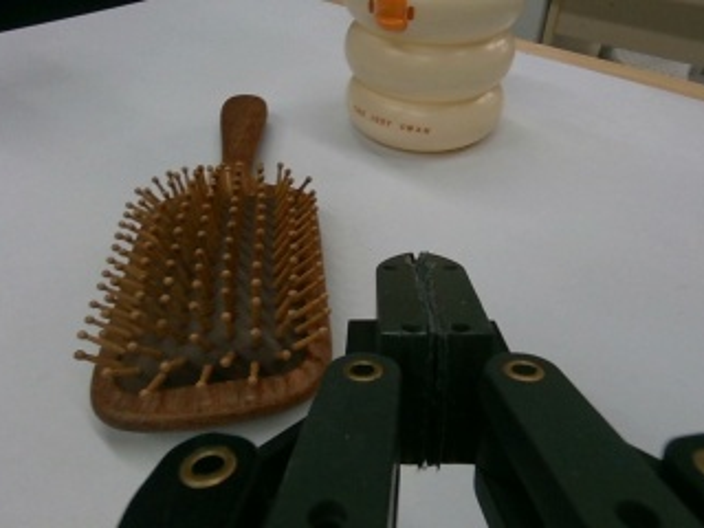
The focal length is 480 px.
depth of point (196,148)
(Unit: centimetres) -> Around 30.6 centimetres.
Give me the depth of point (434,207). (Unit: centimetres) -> I'd say 25.6 centimetres.
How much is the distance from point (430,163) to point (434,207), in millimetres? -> ~44 millimetres
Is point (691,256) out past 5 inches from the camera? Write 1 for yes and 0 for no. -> 1
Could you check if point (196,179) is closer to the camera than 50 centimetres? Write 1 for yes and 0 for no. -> 1
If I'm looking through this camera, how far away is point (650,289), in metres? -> I'd say 0.207 metres.
